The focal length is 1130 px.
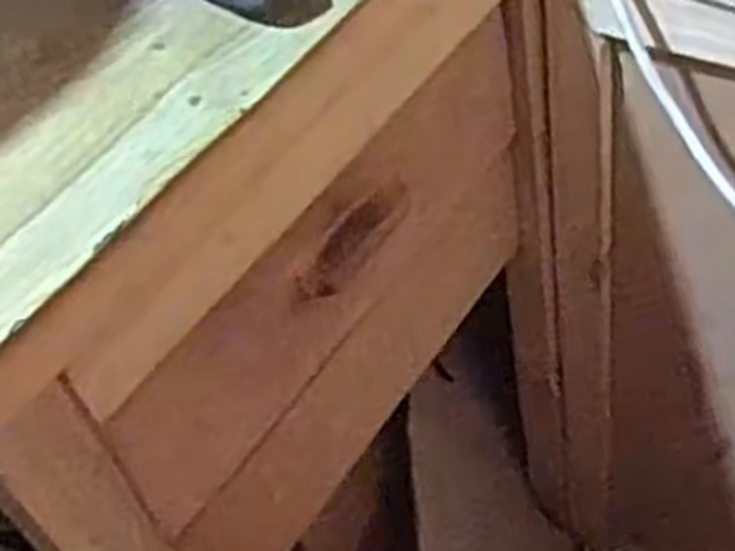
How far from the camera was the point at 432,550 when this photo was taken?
1057 millimetres

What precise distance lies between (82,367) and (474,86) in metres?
0.372

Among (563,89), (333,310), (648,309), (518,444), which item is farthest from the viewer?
(518,444)

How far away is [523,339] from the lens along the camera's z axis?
110.1 cm

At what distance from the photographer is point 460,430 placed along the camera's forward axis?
1.162m

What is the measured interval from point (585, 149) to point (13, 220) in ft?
1.582

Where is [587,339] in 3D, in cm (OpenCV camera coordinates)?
(21.1, 6.1, 106.9)

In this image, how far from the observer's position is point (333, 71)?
65.0 centimetres

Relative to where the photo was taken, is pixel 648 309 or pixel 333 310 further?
pixel 648 309

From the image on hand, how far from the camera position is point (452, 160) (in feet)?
2.706

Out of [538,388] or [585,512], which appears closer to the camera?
[538,388]

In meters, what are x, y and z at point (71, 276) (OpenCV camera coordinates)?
(-0.134, 0.001, 0.545)

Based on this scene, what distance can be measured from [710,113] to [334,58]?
311 mm

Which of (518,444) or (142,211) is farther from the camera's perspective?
(518,444)

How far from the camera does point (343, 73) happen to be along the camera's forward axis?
658 mm

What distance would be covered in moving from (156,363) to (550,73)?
399mm

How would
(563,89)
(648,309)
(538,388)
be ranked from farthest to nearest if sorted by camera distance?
1. (538,388)
2. (648,309)
3. (563,89)

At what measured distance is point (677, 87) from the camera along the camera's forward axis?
80.9cm

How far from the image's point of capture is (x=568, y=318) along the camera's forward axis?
1.055m

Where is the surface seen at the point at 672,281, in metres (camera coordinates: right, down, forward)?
(0.266, 0.005, 0.964)

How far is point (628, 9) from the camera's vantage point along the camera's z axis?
767 mm

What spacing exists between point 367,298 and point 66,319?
11.12 inches

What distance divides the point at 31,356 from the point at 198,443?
0.164 m
